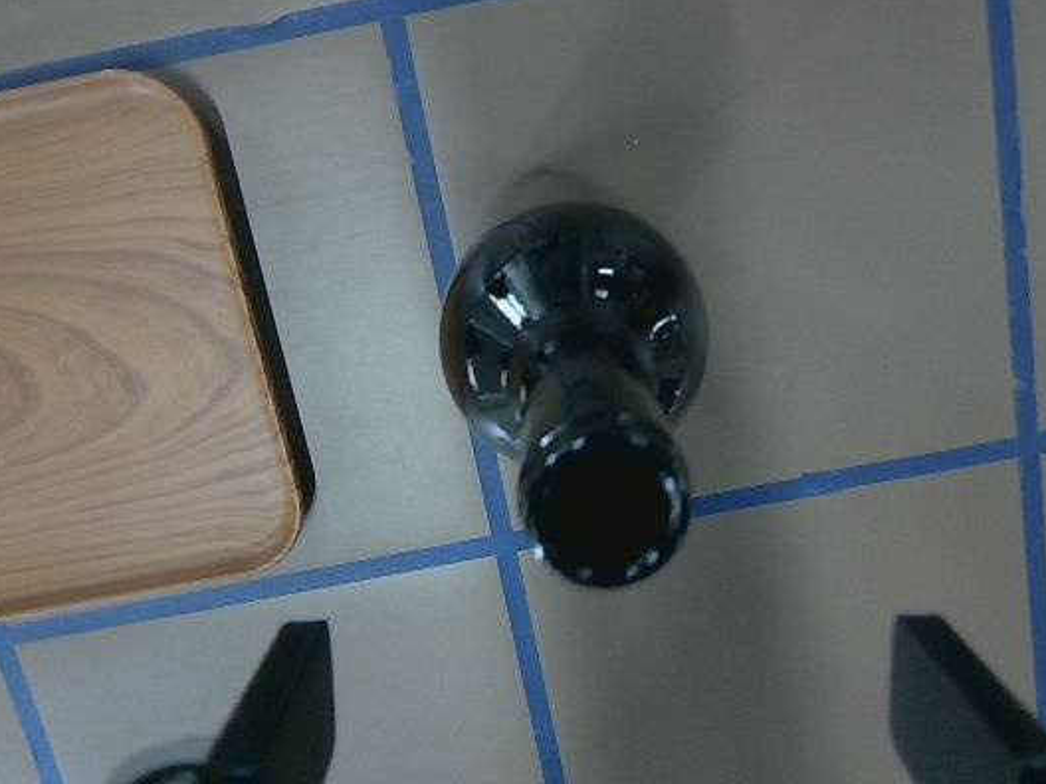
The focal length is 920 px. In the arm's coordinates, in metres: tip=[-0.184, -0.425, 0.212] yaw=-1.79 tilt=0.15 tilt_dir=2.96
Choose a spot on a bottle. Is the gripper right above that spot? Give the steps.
Bottle: pixel (601, 396)
Where the gripper would land: (590, 532)
Error right in the image ≈ 0.004 m
Error up in the image ≈ 0.024 m
Image right, in the arm's axes = (cos(yaw), sin(yaw)) = (cos(-1.79), sin(-1.79)) = (-0.217, -0.976)
Image up, in the arm's axes = (-sin(yaw), cos(yaw)) = (0.976, -0.217)
Move = error right · image right + error up · image up = 0.004 · (-0.217, -0.976) + 0.024 · (0.976, -0.217) = (0.023, -0.009) m
Goal = tip + move = (-0.184, -0.425) + (0.023, -0.009) = (-0.161, -0.434) m
Distance to move = √(0.023² + (-0.009)²) = 0.025 m
Lined up (within 0.02 m)? 0.025 ≥ 0.02, so no
